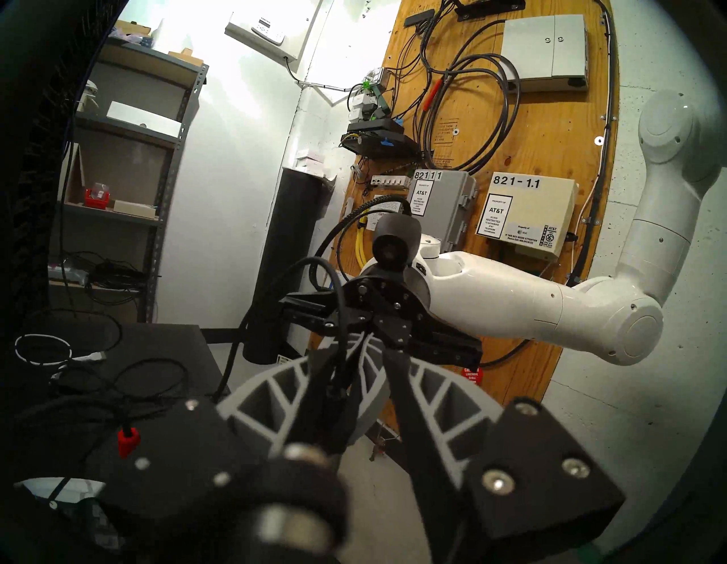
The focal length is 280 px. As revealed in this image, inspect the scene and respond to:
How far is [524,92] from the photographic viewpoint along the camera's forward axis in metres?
0.913

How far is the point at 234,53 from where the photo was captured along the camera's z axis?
1.380 meters

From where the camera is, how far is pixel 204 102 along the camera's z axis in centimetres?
137.2

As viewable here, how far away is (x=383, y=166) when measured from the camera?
139.1cm

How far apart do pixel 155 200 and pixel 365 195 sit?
113.6 centimetres

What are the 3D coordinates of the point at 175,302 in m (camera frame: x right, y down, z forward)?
(-1.134, 0.138, 1.580)

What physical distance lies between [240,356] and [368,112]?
65.68 inches

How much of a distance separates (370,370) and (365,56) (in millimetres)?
2129

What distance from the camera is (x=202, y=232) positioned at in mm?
1583

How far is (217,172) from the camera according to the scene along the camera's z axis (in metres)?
1.545

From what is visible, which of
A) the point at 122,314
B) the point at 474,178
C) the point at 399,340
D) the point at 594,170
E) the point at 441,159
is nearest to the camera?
the point at 399,340

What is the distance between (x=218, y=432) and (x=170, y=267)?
71.21 inches

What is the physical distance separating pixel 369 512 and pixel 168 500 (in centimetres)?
116.2

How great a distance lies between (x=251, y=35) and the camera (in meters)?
1.344

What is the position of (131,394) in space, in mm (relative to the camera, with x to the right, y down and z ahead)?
(-290, 145, 299)

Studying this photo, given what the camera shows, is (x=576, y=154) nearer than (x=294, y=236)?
Yes

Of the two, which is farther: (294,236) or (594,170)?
(294,236)

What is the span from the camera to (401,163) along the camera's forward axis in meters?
1.308

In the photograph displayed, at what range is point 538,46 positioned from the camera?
2.597 ft

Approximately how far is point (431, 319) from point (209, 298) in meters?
1.845

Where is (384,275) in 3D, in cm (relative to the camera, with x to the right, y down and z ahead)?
(1.7, -0.4, 20.1)

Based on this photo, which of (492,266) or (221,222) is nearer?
(492,266)

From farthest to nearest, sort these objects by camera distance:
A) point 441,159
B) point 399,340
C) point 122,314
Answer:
point 122,314 → point 441,159 → point 399,340
